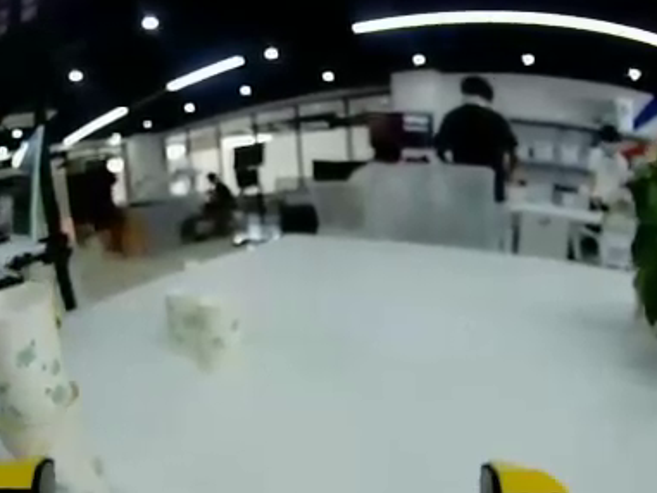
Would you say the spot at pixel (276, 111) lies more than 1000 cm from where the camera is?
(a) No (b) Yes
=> a
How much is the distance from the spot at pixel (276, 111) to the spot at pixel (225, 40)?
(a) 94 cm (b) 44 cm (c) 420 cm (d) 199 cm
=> d
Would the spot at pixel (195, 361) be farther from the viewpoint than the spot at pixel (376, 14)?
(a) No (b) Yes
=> a
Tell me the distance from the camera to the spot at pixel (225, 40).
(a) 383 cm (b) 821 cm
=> a
